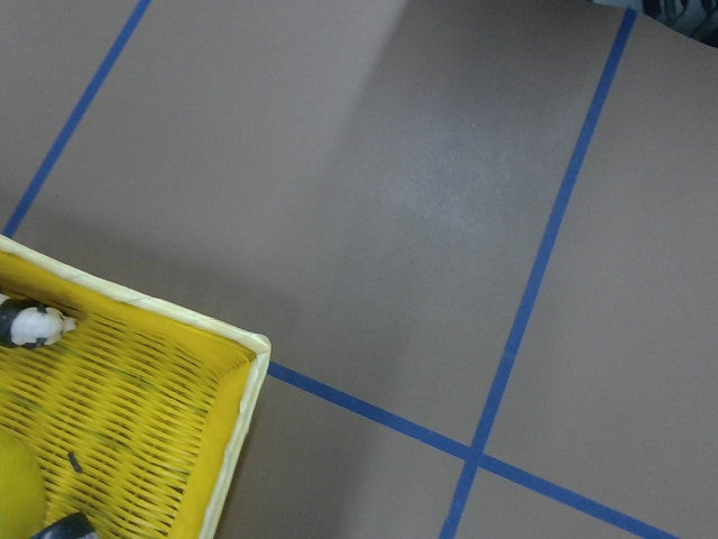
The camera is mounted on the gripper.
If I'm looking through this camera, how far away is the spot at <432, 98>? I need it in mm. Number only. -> 436
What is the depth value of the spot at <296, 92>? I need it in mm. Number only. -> 435
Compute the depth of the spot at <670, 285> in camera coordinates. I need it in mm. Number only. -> 407
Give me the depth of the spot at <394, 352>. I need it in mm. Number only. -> 392
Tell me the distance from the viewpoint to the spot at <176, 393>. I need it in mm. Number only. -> 369
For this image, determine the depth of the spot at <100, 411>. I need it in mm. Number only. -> 369
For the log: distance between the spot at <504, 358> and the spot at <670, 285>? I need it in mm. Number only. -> 146
